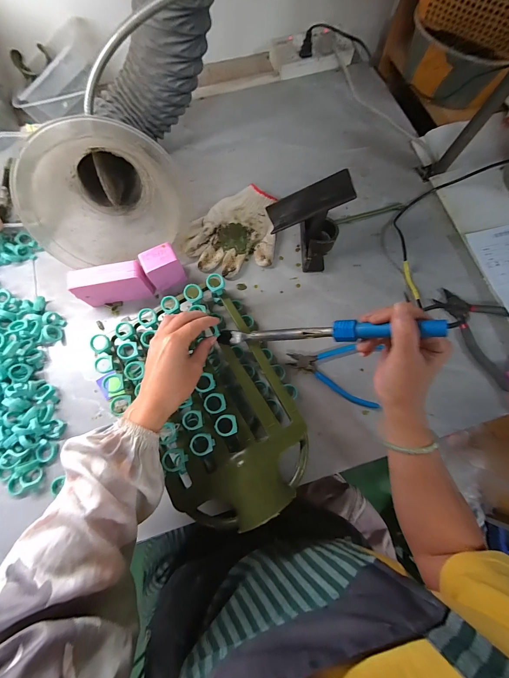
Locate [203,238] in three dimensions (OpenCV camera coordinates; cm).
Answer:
(-9.3, -18.3, 51.2)

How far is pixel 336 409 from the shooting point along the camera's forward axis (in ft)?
1.404

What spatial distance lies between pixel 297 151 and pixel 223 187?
0.592 ft

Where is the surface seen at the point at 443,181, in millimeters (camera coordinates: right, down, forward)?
(374, -312, 558)

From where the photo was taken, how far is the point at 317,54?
64.2 centimetres

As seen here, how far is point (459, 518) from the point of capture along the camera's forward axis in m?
0.316

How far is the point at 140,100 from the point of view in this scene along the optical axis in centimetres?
48.2

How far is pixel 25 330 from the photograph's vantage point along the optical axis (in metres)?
0.448

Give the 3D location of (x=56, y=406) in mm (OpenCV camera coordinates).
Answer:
(-305, 104, 433)

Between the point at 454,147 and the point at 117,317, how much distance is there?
2.261 ft

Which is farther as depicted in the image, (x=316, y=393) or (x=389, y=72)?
(x=389, y=72)

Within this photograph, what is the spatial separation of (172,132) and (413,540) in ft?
2.661

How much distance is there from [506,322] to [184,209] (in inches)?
23.31

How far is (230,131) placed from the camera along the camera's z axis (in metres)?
0.621

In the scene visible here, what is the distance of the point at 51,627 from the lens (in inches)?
8.49

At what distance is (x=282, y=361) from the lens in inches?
17.71

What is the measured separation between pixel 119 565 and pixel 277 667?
0.164 metres

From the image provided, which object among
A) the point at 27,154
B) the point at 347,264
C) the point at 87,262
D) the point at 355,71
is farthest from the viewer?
the point at 355,71

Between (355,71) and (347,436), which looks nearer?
(347,436)

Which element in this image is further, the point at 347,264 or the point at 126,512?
the point at 347,264

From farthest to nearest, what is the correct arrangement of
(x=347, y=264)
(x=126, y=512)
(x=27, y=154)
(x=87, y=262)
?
(x=347, y=264) → (x=87, y=262) → (x=27, y=154) → (x=126, y=512)

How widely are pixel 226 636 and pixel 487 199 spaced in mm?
798

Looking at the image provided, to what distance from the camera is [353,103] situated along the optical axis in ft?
2.049
